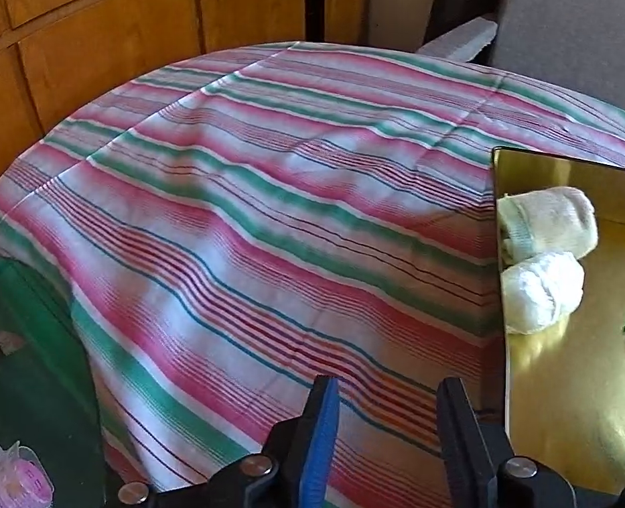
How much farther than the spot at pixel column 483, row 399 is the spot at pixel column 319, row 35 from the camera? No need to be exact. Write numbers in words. eighty-seven centimetres
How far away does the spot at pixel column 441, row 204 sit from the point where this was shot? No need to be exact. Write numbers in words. thirty centimetres
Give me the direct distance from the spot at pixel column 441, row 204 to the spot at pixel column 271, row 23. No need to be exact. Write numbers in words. eighty-two centimetres
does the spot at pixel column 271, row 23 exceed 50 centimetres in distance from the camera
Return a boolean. true
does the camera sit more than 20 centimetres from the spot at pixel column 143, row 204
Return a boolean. true
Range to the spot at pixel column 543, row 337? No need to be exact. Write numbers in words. twenty-one centimetres
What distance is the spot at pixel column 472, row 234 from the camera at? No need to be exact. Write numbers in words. twenty-eight centimetres
